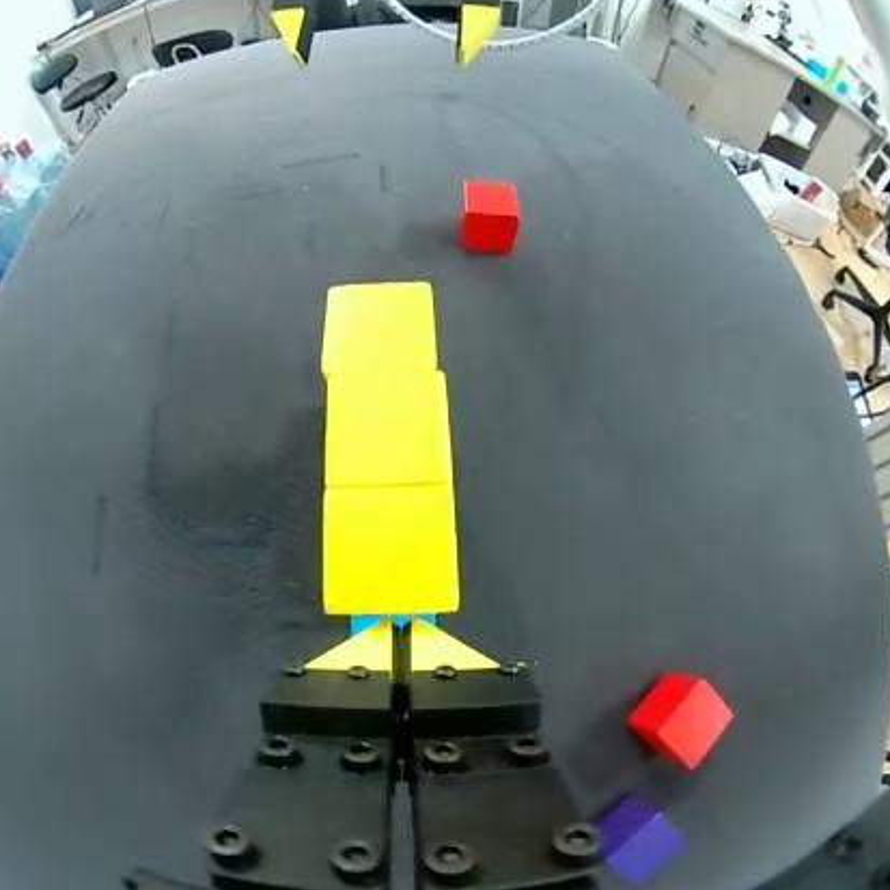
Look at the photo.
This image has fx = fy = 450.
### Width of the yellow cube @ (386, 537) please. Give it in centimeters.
3.0 cm

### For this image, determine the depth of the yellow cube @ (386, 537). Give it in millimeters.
101 mm

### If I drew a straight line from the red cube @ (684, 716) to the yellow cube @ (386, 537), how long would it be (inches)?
5.8 in

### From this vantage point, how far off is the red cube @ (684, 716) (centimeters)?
13.1 cm

